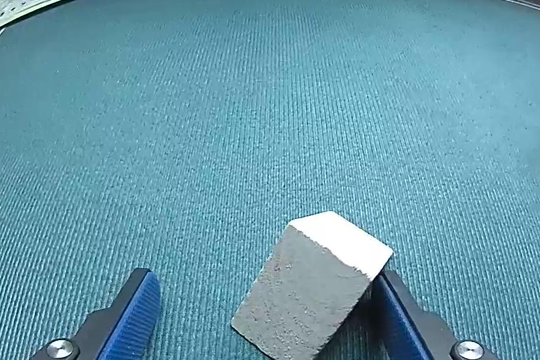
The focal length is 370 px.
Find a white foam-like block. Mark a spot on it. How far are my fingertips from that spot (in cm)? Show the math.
Where the fingertips would meet: pixel (262, 273), depth ≈ 13.1 cm
White foam-like block: pixel (324, 261), depth ≈ 9.7 cm
Forward = object depth - fingertip depth = 9.7 - 13.1 = -3.4 cm
Right of the fingertips ≈ 1.7 cm
Down from the fingertips ≈ -1.2 cm
Total distance = √(forward² + right² + down²) = √((-3.4)² + 1.7² + (-1.2)²) = 4.0 cm
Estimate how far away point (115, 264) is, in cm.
12.8
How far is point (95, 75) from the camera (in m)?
0.20
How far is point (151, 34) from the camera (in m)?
0.23
